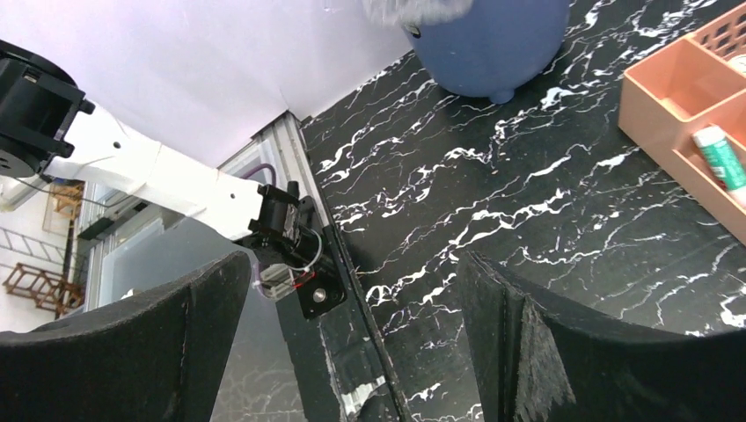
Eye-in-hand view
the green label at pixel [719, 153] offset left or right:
32 cm right
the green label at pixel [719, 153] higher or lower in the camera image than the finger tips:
higher
